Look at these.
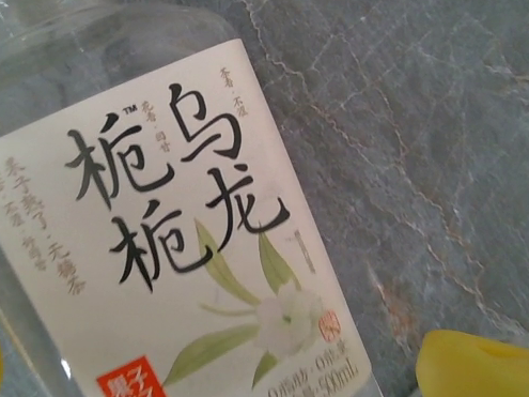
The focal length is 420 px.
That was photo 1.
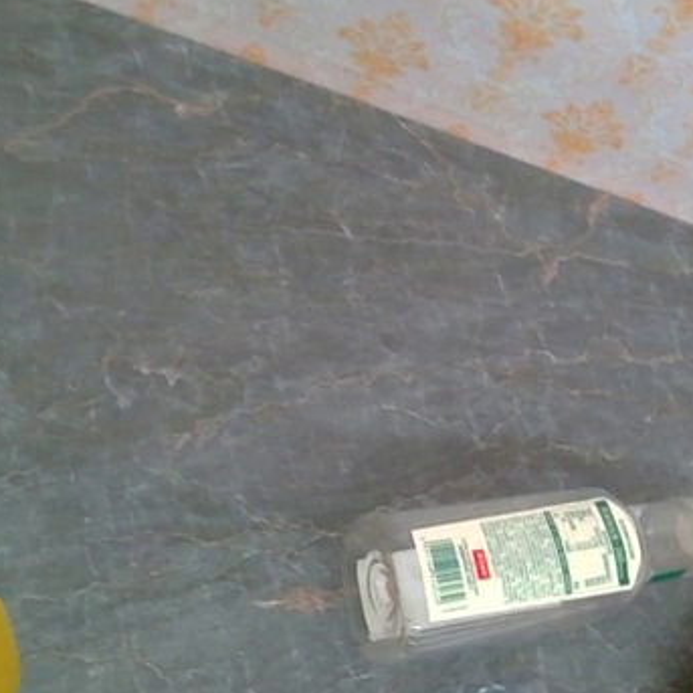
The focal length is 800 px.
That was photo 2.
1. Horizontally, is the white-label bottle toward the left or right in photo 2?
right
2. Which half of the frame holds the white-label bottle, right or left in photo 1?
left
